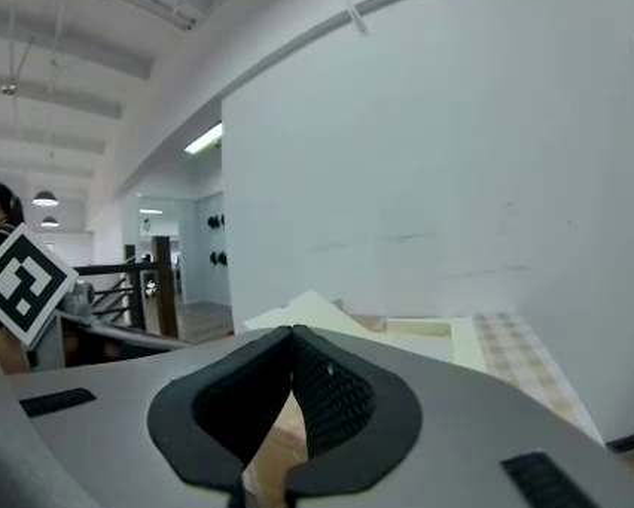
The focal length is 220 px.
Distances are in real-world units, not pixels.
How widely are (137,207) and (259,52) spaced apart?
4.114 meters

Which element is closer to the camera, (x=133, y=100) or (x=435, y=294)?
(x=435, y=294)

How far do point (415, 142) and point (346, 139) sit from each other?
0.937 feet

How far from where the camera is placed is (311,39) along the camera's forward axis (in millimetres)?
871

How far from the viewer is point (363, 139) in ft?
2.706

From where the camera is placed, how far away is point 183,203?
14.655 ft

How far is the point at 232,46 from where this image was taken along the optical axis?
3.650 ft

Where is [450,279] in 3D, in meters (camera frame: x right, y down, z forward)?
(0.450, 0.095, 0.726)

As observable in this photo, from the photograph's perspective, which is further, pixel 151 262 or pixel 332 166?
pixel 151 262

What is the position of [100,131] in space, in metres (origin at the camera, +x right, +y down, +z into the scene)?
(-4.199, -2.242, 2.762)

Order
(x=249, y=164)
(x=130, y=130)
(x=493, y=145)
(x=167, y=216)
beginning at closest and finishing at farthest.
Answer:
(x=493, y=145), (x=249, y=164), (x=130, y=130), (x=167, y=216)

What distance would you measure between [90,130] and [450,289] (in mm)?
5660

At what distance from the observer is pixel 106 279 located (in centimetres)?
224.3

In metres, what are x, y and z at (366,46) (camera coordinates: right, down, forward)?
(0.256, -0.908, 0.752)

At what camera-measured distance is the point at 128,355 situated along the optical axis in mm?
132

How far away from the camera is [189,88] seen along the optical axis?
1.398 meters

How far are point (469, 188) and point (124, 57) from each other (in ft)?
12.831

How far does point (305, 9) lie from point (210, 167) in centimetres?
415.8

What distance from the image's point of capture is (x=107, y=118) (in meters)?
2.497

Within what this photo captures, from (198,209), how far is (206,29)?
13.707 feet

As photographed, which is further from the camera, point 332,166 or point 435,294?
point 332,166

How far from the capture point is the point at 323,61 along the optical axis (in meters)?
0.863

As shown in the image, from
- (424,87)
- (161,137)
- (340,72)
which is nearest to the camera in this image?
(424,87)
